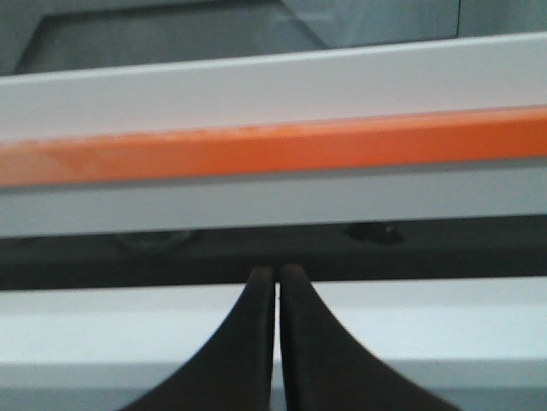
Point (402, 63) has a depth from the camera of 22.8 centimetres.
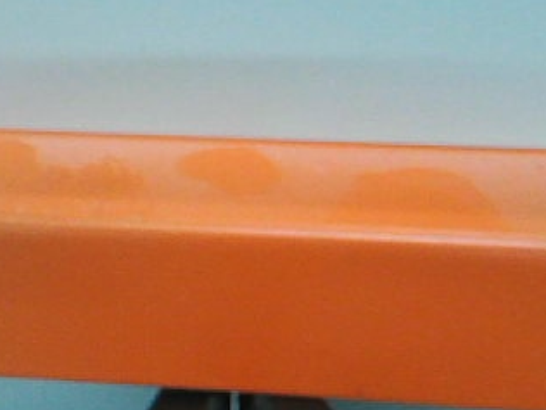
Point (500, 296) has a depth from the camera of 9.0 centimetres.
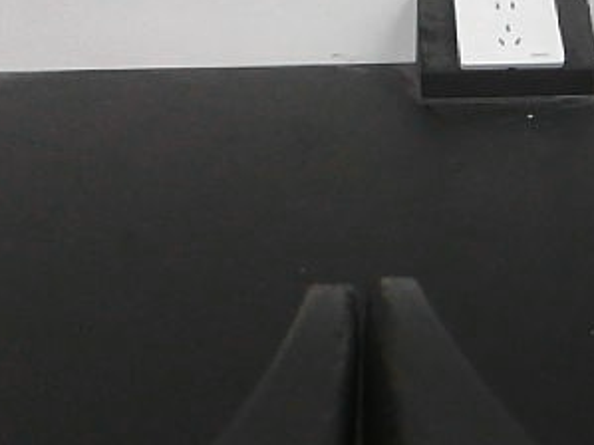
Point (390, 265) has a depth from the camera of 54.5 centimetres.
